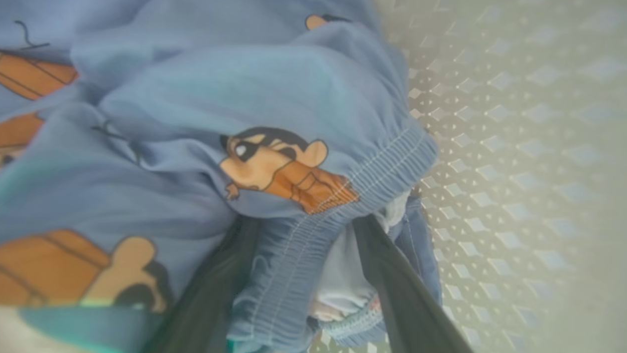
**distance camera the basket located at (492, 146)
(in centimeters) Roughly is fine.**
The camera sees the basket located at (492, 146) at a depth of 17 centimeters.

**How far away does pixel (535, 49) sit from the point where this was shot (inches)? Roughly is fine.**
In camera coordinates, pixel (535, 49) has a depth of 6 inches.

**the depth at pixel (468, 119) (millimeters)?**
The distance from the camera to pixel (468, 119) is 163 millimeters.

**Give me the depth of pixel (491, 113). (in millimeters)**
The range from the camera to pixel (491, 113) is 166 millimeters.

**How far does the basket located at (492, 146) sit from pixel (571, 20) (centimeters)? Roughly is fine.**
Pixel (571, 20) and the basket located at (492, 146) are 10 centimeters apart.

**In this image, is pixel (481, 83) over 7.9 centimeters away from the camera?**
Yes.

